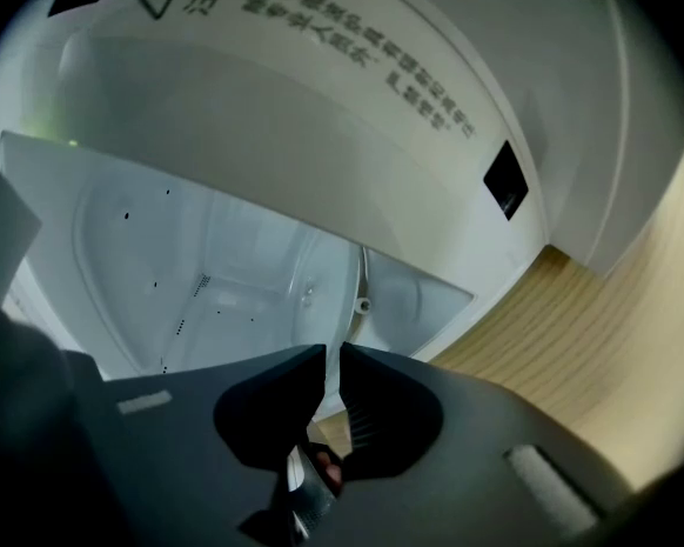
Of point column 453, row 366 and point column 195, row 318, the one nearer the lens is point column 453, row 366.
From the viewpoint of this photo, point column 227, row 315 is 0.28 m away.
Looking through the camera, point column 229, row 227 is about 0.26 m away.
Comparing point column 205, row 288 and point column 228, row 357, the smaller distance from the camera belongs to point column 228, row 357.
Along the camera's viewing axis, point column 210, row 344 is 0.23 m out.
